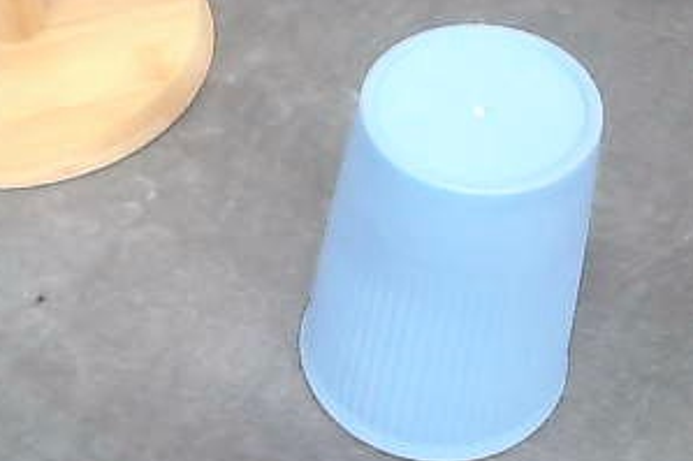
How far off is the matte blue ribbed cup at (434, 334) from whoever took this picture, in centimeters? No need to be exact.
About 27 cm
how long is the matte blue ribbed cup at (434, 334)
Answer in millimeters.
About 126 mm
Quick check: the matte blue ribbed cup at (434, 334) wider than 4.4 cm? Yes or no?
Yes
